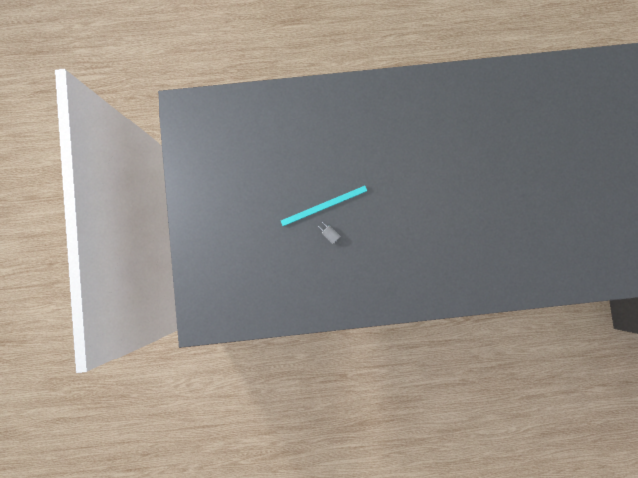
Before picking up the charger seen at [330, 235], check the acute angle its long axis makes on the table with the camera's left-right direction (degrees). 44°
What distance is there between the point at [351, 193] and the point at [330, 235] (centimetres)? 11 centimeters
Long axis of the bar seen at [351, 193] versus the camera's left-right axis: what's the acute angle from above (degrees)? 23°
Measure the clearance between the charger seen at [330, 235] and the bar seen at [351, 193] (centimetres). 3 centimeters
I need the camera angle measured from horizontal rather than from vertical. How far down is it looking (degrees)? 86°
